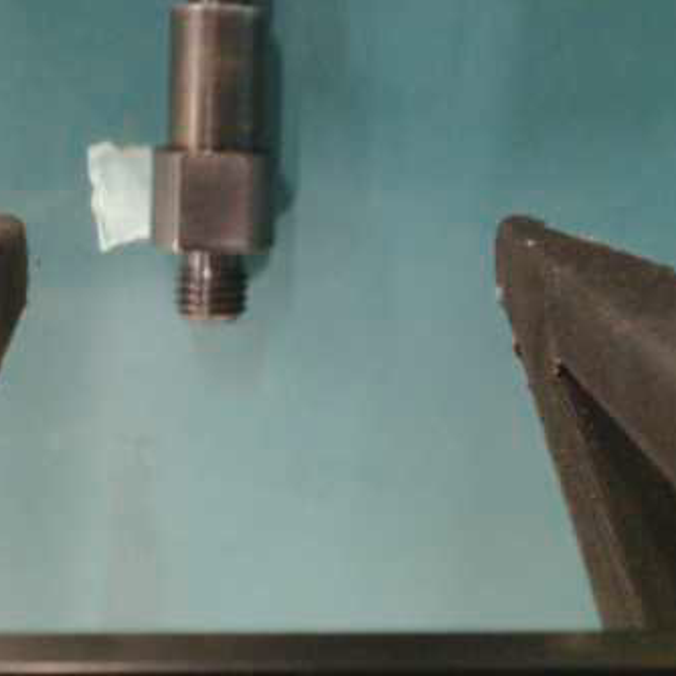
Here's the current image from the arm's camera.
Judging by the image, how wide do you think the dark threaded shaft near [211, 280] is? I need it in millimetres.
10 mm.
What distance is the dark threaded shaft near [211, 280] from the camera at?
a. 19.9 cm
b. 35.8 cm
a
